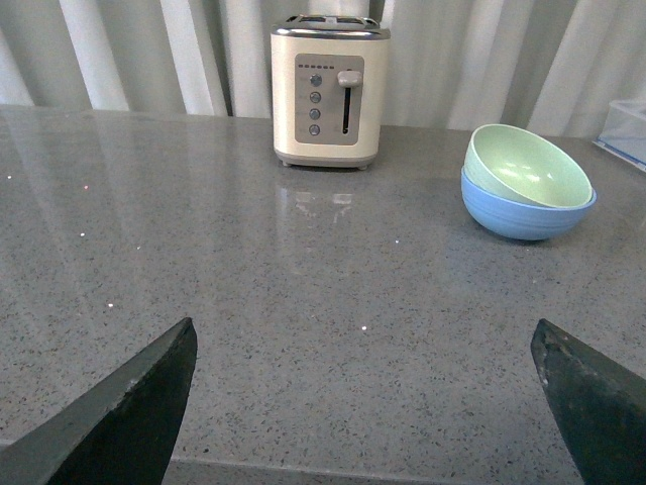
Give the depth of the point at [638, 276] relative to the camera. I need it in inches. 15.1 inches
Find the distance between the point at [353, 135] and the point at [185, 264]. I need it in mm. 283 millimetres
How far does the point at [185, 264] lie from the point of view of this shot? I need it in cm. 37.3 centimetres
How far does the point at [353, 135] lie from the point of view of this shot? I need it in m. 0.531 metres
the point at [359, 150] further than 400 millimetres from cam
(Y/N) Y
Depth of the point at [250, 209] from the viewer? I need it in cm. 47.0 centimetres
